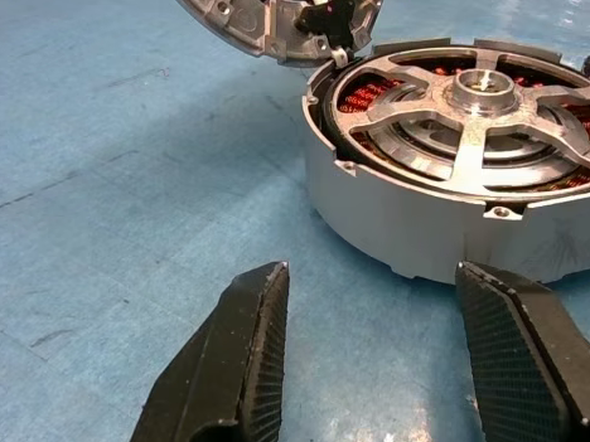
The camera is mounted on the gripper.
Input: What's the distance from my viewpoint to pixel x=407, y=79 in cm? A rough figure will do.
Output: 15 cm
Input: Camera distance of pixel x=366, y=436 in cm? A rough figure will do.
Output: 9 cm
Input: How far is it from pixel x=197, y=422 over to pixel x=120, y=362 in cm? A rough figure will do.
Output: 5 cm
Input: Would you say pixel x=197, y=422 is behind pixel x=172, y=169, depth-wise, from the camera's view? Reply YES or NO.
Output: NO
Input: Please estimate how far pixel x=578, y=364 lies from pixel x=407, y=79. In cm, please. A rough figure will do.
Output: 11 cm
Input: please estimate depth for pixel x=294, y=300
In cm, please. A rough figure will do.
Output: 12 cm
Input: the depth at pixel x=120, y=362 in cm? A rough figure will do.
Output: 11 cm
